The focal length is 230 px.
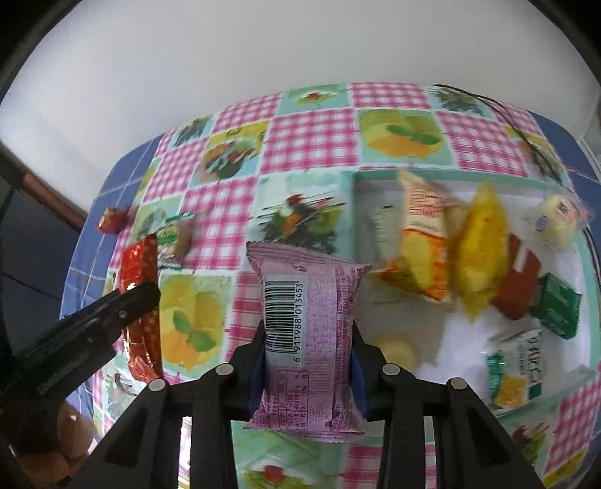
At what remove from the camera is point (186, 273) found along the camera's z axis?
10.32 inches

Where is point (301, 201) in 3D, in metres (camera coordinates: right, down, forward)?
(-0.004, -0.072, 0.253)

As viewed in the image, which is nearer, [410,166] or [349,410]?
[349,410]

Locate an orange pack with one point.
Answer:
[420,240]

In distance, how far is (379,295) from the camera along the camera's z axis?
0.195 meters

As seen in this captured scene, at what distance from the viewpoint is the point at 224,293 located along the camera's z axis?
0.781 ft

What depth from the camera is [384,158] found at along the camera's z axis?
0.243 meters

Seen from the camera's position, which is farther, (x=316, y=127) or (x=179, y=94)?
(x=179, y=94)

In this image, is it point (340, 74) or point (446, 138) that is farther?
point (340, 74)

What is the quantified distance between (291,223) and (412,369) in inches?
7.37

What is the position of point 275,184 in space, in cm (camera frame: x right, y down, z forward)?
(-3.5, -9.9, 27.3)

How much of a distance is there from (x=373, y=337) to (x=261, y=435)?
0.458 ft

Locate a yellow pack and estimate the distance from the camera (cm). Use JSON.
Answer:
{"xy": [480, 248], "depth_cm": 14.4}

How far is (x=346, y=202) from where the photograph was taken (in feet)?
0.782

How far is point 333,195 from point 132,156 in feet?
2.126

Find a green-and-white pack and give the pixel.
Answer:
[518,369]

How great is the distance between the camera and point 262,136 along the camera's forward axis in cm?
31.3

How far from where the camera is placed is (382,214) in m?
0.220

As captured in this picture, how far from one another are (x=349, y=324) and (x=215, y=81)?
509 mm

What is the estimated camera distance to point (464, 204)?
19.6 cm
